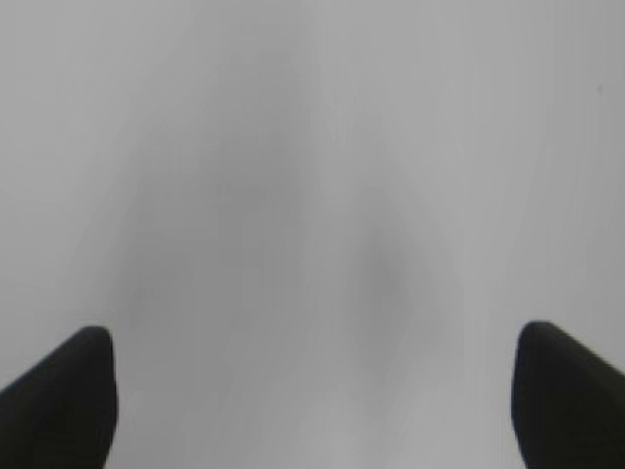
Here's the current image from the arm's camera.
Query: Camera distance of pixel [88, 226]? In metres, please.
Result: ~0.310 metres
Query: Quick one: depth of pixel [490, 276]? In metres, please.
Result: ~0.298 metres
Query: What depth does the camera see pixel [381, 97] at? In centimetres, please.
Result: ~31.8 centimetres
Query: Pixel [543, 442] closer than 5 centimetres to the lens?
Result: No
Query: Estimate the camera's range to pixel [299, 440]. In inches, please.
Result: ~11.3 inches
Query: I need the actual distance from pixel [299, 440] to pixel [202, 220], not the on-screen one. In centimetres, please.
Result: ~11.1 centimetres
